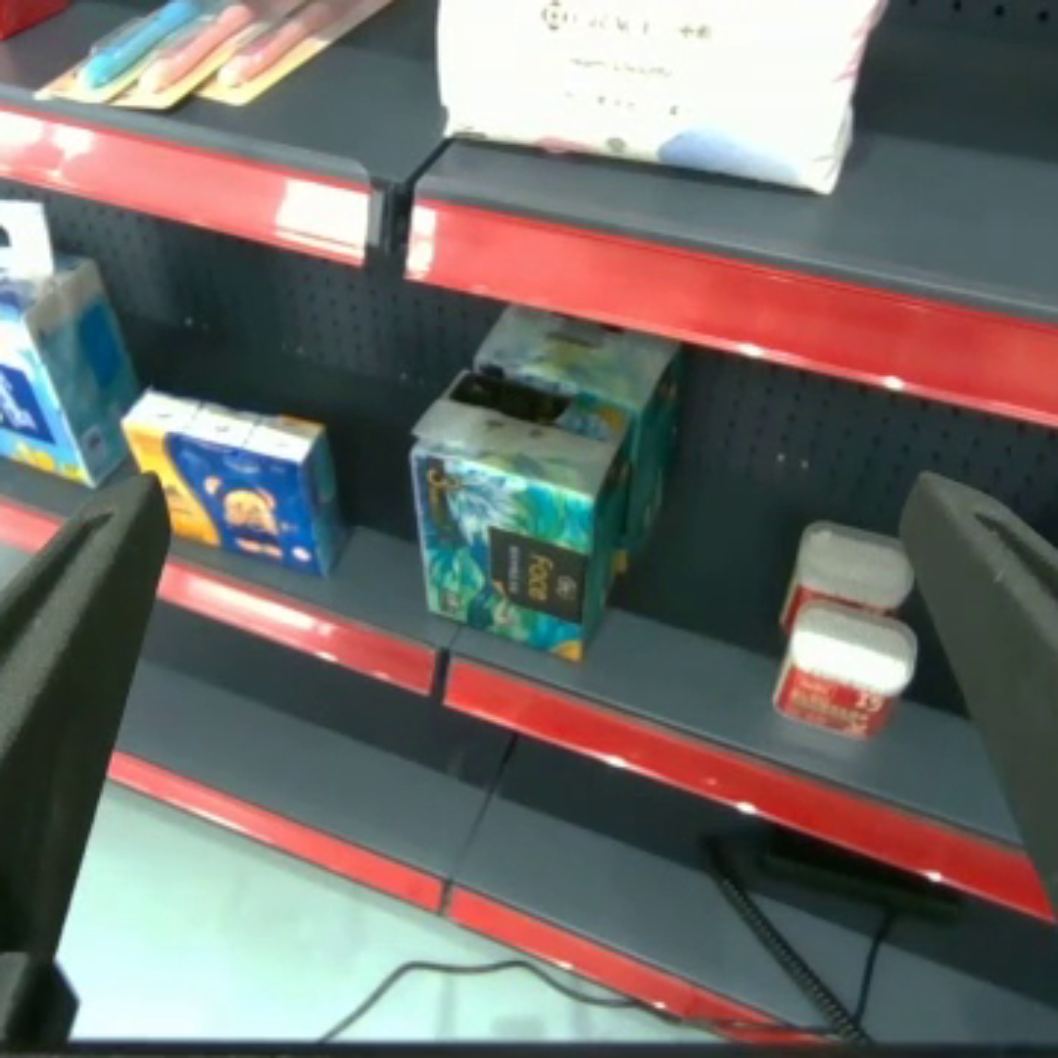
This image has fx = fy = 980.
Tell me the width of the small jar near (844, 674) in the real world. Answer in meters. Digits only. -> 0.078
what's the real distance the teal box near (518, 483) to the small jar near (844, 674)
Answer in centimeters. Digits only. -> 25.9
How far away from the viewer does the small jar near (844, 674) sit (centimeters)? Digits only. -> 65.8
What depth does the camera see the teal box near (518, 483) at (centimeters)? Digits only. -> 61.8
